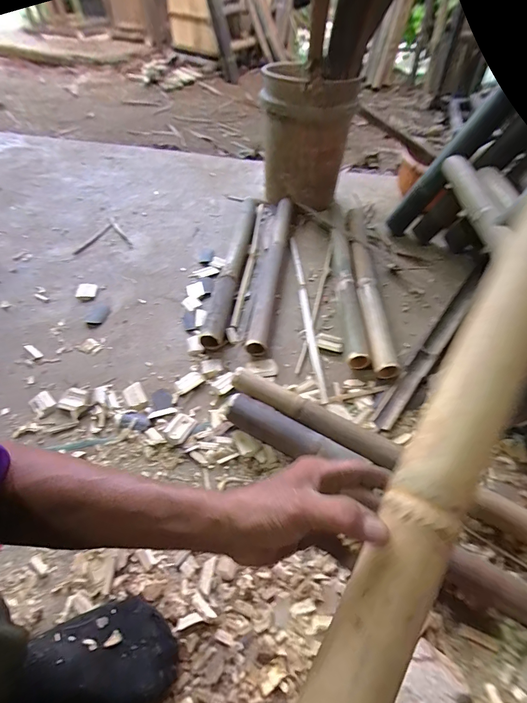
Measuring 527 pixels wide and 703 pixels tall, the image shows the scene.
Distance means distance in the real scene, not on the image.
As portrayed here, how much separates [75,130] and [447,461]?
2575 mm

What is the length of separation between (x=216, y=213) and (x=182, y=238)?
17.7 centimetres

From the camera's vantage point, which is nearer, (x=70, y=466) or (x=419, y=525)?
(x=419, y=525)

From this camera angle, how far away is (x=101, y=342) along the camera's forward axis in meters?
0.77

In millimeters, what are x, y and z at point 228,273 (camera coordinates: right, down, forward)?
(-91, -205, 867)

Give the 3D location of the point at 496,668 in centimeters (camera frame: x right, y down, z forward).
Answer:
(30.5, 41.5, 43.6)

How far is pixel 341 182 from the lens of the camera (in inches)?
52.41

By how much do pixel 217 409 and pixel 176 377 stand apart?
0.405 feet

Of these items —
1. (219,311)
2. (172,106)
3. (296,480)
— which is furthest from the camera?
(172,106)

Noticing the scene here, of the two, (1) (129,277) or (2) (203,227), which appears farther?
(2) (203,227)

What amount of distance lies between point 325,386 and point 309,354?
0.292 ft

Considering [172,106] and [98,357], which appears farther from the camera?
[172,106]

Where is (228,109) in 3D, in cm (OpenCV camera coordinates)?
(-21.7, -147.9, 203.3)

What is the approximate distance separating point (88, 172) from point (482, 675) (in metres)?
1.65

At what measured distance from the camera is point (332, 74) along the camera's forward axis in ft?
2.87

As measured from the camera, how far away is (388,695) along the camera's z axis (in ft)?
0.74

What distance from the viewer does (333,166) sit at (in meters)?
1.08

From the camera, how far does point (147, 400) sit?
26.57 inches

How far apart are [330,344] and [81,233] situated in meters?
0.85

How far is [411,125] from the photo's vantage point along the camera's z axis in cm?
206.4

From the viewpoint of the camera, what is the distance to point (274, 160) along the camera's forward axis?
41.74 inches

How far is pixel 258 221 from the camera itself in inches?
42.88

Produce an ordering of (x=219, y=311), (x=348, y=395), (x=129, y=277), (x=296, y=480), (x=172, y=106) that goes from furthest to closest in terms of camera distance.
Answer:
1. (x=172, y=106)
2. (x=129, y=277)
3. (x=219, y=311)
4. (x=348, y=395)
5. (x=296, y=480)
